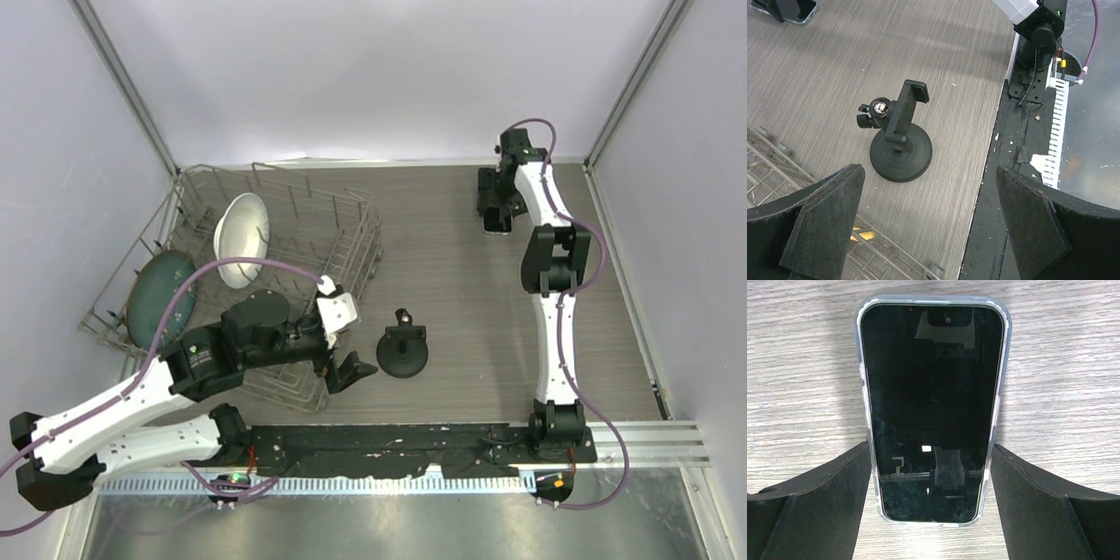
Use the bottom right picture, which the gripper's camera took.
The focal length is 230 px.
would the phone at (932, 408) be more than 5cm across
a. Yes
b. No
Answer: a
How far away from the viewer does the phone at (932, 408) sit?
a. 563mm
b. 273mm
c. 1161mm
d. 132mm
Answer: d
